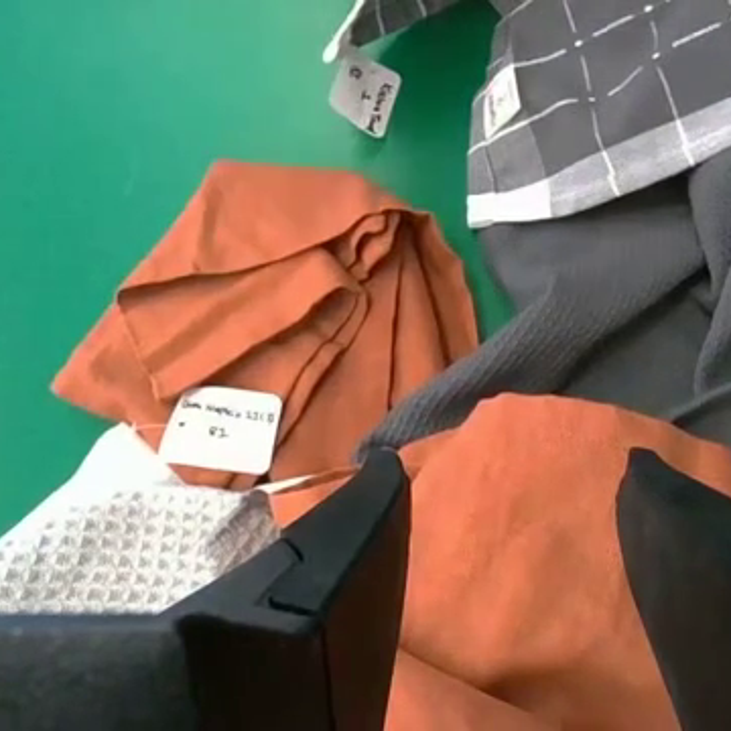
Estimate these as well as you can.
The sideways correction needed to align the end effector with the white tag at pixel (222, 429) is 11.0 cm to the left.
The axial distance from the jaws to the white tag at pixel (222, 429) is 16.2 cm.
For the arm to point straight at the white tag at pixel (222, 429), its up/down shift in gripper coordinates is 6.5 cm down.
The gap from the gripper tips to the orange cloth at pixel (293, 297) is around 20.8 cm.
